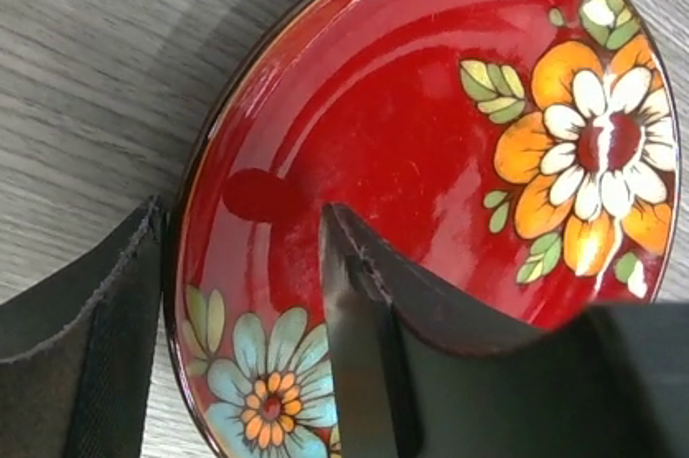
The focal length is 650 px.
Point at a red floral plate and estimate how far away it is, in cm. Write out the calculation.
Pixel: (467, 91)
Edges: (177, 363), (644, 29)
Apparent size = sqrt((644 - 177)^2 + (363 - 29)^2) = 574 px
Real size: about 15.3 cm
Distance from the camera = focal length * real size / apparent size = 650 * 15.3 / 574 = 17.3 cm
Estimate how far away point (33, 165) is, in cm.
13.8
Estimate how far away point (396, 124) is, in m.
0.164
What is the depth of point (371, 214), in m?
0.167
